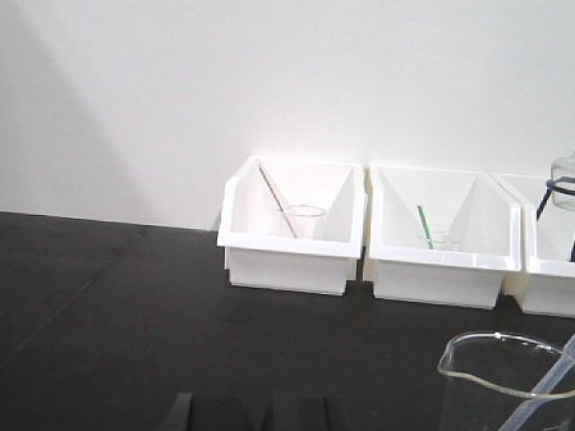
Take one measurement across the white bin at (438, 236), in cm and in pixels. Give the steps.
Actual size ~ 15.1 cm
Edge pixels: (371, 232), (519, 242)
Size in the image = sqrt((519 - 371)**2 + (242 - 232)**2) = 148 px
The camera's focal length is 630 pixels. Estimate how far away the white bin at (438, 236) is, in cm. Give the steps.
Distance from the camera = focal length * actual size / size in the image = 630 * 15.1 / 148 = 64.3 cm
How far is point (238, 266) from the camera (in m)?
0.70
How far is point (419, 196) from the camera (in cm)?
85.4
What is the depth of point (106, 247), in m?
0.82
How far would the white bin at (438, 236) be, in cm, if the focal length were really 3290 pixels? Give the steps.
Distance from the camera = focal length * actual size / size in the image = 3290 * 15.1 / 148 = 335.7 cm
